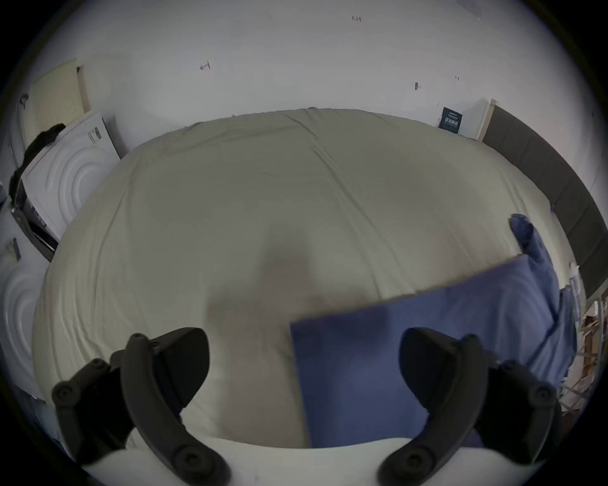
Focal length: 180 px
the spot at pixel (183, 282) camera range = 16.1 cm
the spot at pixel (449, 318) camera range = 13.2 cm
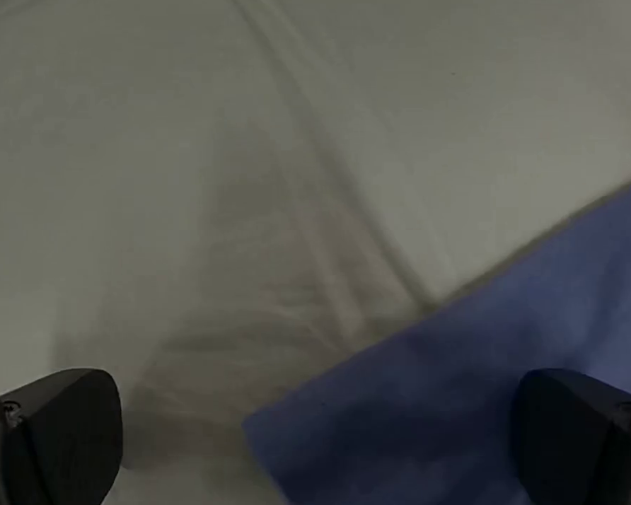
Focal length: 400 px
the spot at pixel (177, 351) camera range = 10.4 cm
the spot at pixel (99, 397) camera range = 7.9 cm
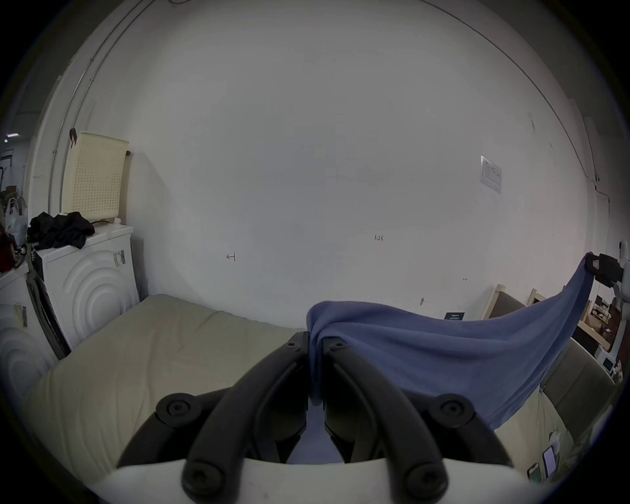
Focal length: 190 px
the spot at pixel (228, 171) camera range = 72.5 cm
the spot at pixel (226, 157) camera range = 70.9 cm
